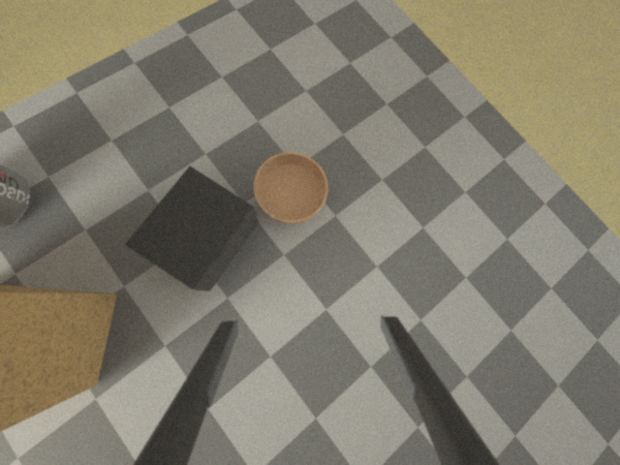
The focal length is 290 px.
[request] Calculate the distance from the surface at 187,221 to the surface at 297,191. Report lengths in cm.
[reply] Around 9.5 cm
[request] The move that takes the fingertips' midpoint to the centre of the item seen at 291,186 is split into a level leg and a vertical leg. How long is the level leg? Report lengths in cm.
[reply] Around 9.9 cm
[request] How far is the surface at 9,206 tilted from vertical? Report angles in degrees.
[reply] Around 0°
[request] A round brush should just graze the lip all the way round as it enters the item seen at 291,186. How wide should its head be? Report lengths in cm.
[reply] Around 5.7 cm
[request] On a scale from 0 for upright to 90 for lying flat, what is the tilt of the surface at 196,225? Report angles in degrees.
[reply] Around 90°
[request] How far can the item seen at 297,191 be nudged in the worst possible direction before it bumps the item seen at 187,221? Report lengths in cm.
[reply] Around 0.7 cm
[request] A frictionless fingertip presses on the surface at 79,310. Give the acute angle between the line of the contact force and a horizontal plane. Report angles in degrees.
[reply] Around 0°
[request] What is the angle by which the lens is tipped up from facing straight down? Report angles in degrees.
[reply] Around 13°
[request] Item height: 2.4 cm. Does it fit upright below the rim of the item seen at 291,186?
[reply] No
